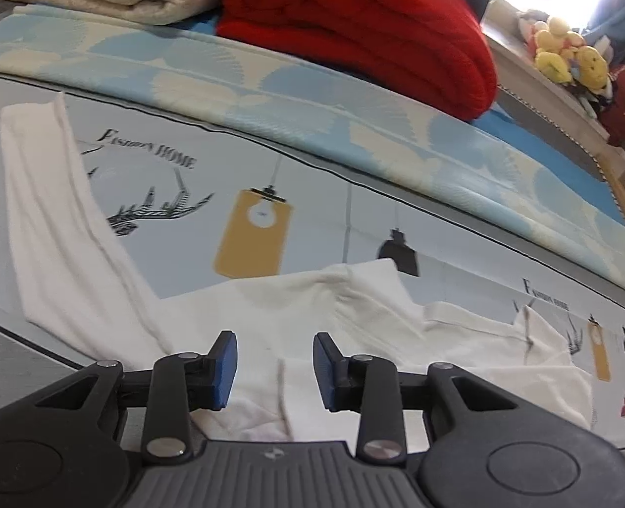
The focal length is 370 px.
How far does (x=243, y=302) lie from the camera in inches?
13.02

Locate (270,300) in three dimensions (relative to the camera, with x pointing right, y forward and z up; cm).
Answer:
(-3.9, 34.2, -4.3)

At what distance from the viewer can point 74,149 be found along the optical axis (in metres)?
0.35

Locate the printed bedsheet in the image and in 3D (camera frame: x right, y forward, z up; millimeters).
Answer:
(312, 198), at (0, 439, 66)

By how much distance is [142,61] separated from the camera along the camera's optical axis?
0.49 meters

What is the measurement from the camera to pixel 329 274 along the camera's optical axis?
379mm

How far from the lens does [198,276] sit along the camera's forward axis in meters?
0.33

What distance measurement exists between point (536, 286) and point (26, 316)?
662 millimetres

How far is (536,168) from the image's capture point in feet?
2.43

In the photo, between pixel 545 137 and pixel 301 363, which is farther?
pixel 545 137

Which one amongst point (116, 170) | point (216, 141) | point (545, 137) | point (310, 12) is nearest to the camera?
point (116, 170)

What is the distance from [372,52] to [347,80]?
3.05 inches

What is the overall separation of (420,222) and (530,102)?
1032 millimetres

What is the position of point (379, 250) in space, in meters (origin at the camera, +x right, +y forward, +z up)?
(0.079, 0.431, 0.005)

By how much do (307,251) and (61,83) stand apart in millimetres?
431

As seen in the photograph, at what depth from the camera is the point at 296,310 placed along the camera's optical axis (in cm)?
34.6

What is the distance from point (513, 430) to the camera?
6.2 centimetres

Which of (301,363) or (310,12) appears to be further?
(310,12)
